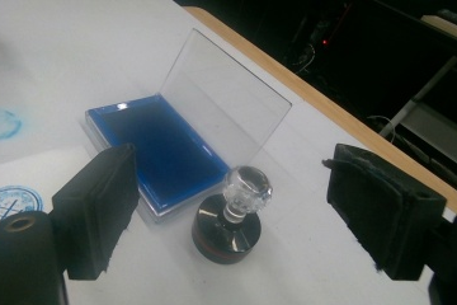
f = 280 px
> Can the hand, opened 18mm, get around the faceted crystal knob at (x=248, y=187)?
no
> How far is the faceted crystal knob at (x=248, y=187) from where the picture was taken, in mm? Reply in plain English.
It's 178mm away.
